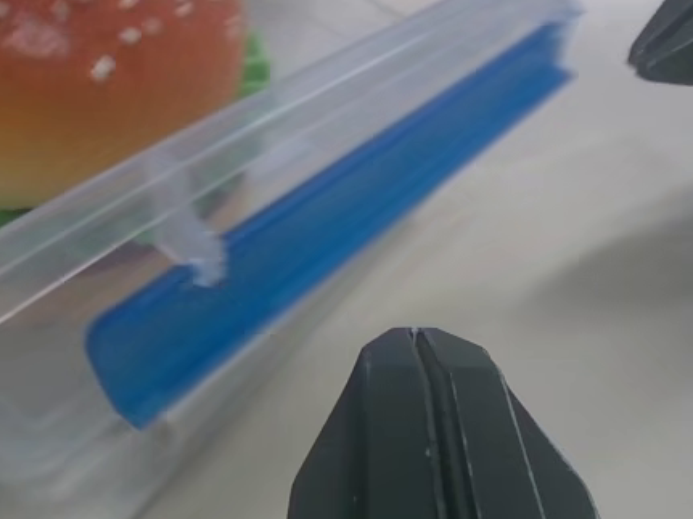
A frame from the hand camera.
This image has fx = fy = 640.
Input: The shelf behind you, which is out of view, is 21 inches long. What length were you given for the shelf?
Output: The shelf was given as 21 inches long.
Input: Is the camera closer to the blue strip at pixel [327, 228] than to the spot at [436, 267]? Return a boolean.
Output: true
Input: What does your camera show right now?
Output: It shows a close view of a clear plastic container with a blue latch, a sesame-seed bun at the upper left, and dark gripper fingers over a pale surface.
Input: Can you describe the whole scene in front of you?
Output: A clear plastic container with a blue latch along its side sits on a pale surface, and a sesame-seed burger bun with some green beside it shows at the upper left. My dark gripper fingers reach in from the bottom and the upper right corner. The view is close up and somewhat blurry.
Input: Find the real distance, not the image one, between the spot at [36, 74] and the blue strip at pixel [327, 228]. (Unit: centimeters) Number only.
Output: 6.2
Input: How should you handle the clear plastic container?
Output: Grip it gently by its sides, without prying on the blue latch unless it's meant to be opened.
